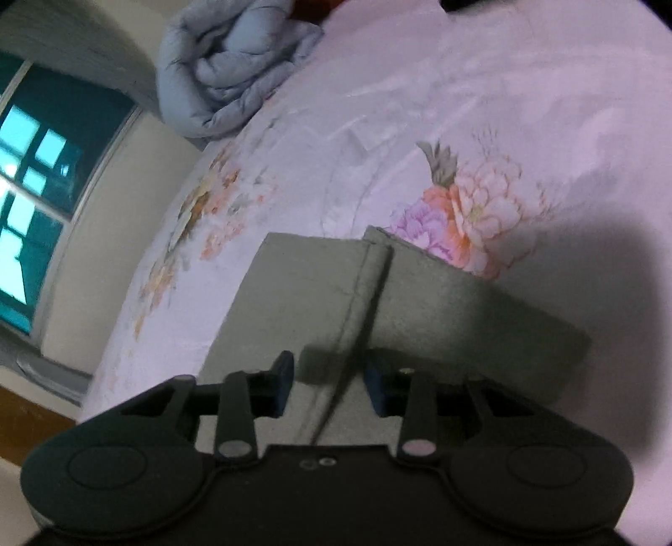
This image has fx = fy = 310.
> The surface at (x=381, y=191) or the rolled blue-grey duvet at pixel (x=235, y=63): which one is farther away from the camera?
The rolled blue-grey duvet at pixel (x=235, y=63) is further.
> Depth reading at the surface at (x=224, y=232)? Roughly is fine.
Estimated at 40 cm.
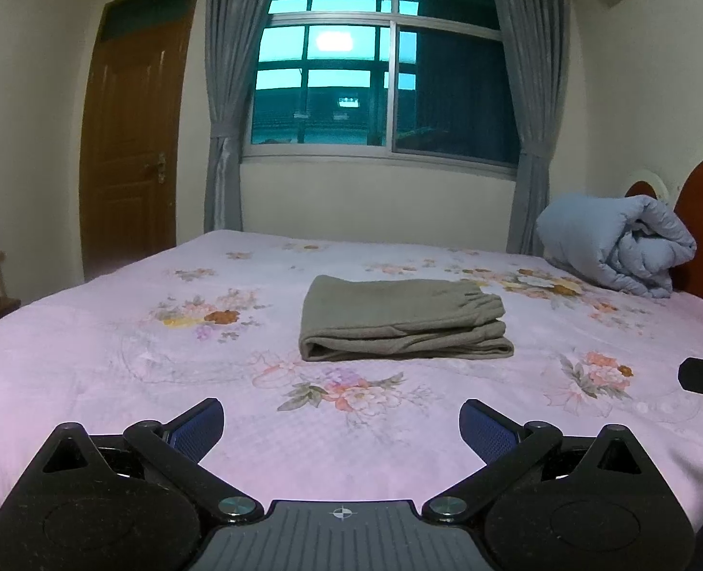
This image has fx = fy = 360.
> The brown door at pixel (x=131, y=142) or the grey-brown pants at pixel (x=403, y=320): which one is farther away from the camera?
The brown door is further.
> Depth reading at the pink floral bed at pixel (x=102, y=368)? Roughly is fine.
Estimated at 36 cm.
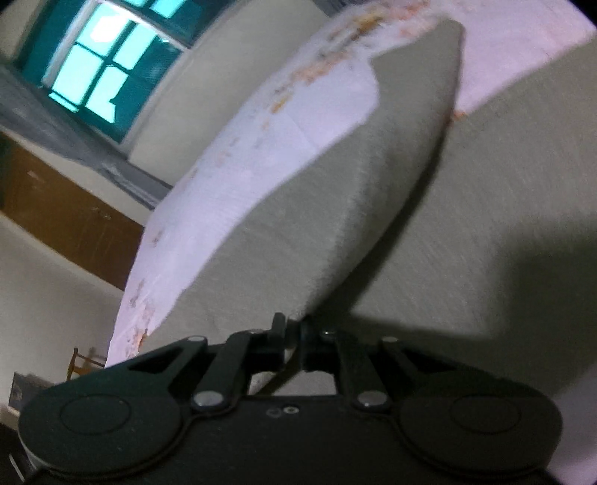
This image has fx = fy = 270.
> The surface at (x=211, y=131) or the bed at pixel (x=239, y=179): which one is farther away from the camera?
The surface at (x=211, y=131) is further.
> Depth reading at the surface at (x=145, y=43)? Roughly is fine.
Estimated at 119 cm.
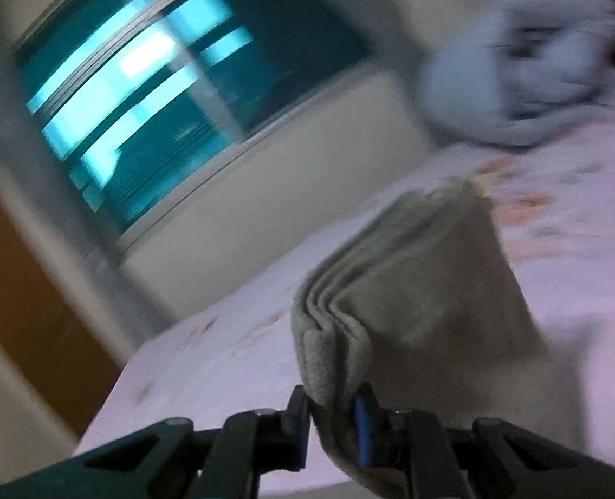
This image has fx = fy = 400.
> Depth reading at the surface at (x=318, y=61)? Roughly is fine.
Estimated at 179 cm.
